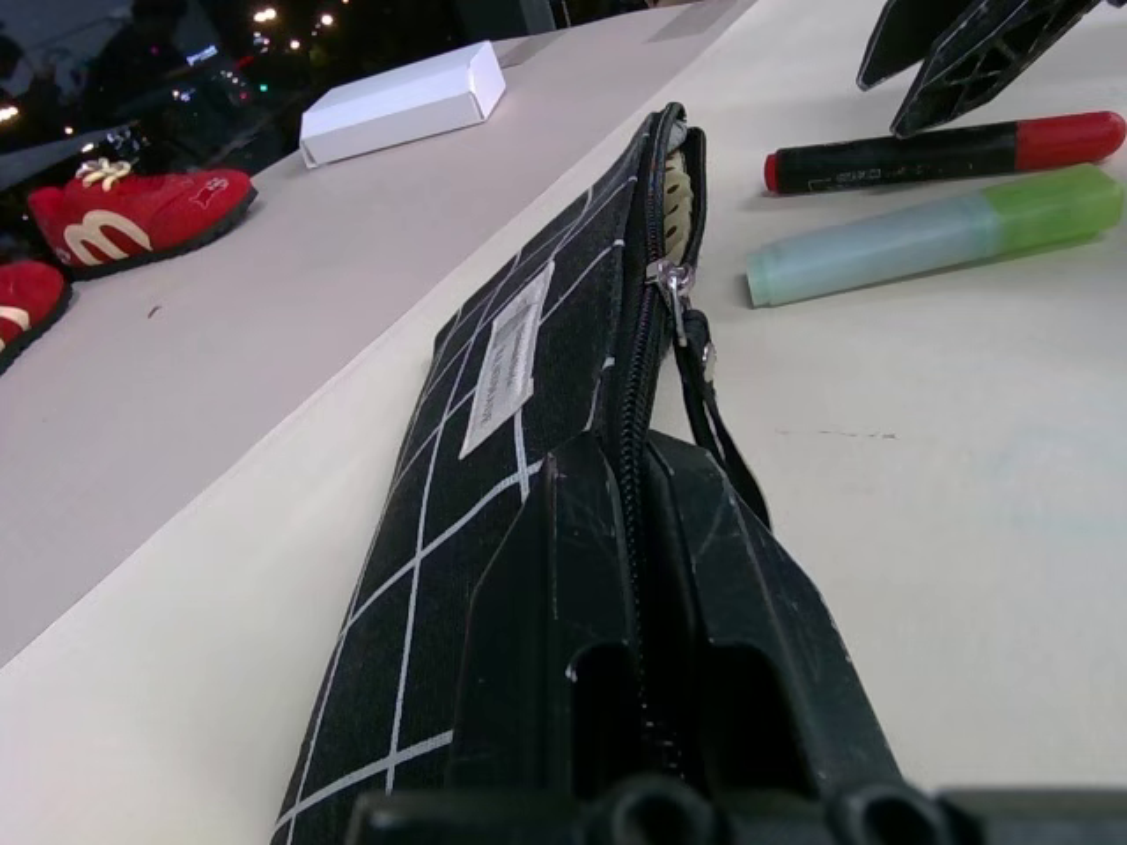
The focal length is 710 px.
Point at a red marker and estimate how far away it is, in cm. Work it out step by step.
Pixel: (1075, 139)
Edge pixels: (943, 131), (948, 179)
Size in the image = √((948 − 943)² + (179 − 131)²) = 48 px
Real size ≈ 1.8 cm
Distance from the camera = focal length × real size / size in the image = 710 × 1.8 / 48 = 26.6 cm
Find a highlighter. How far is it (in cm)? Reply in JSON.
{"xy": [1069, 203], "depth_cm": 22.1}
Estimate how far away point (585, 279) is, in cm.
15.9
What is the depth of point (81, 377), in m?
0.419
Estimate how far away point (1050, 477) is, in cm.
16.2
